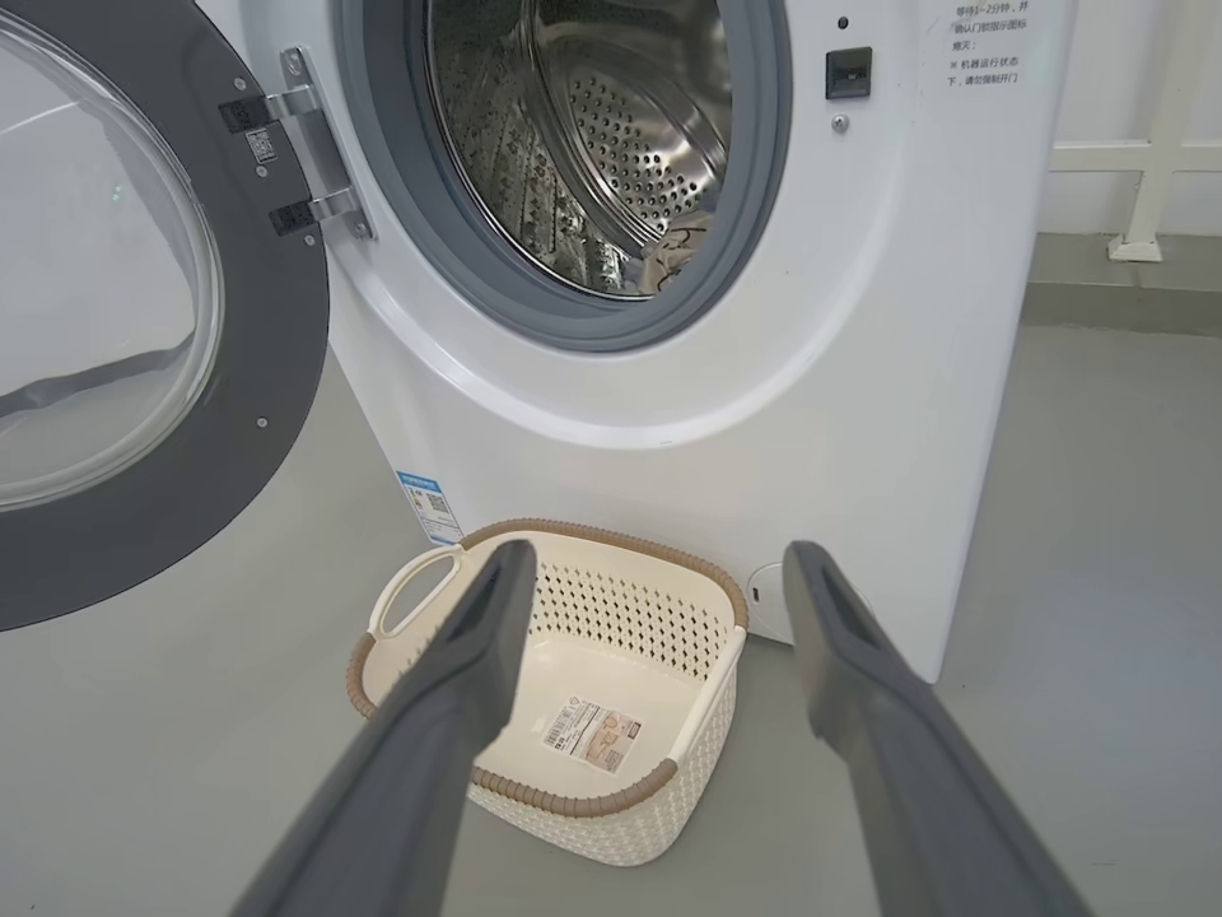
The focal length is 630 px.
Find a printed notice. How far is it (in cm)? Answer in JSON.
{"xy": [591, 734], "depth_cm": 52.0}
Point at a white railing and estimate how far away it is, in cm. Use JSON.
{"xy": [1162, 154], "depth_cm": 74.3}
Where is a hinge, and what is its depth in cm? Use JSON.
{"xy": [297, 106], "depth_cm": 43.4}
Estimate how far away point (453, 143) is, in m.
0.496
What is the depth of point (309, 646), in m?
0.659
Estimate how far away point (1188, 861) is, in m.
0.373
